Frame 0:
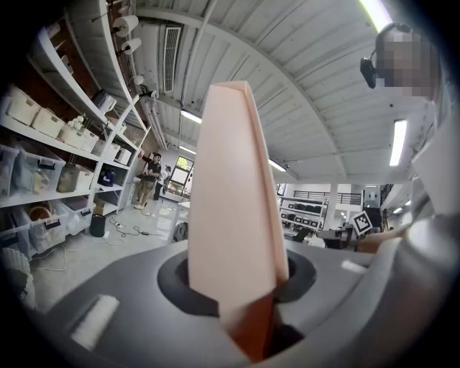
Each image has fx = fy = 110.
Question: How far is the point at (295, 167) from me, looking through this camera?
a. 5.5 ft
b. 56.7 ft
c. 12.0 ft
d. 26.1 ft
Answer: c

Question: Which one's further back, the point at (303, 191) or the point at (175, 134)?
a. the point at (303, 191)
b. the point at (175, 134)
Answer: a

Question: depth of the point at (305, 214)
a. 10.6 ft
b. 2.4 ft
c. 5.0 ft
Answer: a

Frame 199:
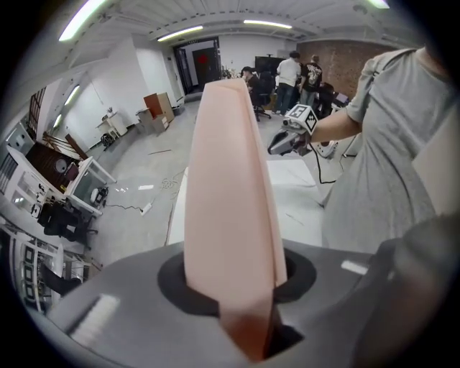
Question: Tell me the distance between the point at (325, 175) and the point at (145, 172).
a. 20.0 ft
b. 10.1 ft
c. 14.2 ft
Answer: b

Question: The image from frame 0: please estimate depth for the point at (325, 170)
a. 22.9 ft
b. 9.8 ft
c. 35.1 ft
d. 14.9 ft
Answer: b

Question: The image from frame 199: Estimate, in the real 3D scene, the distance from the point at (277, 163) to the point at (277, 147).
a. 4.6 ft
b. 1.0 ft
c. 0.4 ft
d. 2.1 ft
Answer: b

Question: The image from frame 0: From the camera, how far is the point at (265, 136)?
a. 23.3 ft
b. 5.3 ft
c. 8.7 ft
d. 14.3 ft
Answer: c

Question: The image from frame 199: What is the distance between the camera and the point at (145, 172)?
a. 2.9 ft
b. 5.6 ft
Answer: b

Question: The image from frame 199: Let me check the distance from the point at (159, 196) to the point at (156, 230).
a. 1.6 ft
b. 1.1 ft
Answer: a

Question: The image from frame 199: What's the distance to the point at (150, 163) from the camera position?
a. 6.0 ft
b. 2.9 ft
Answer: a

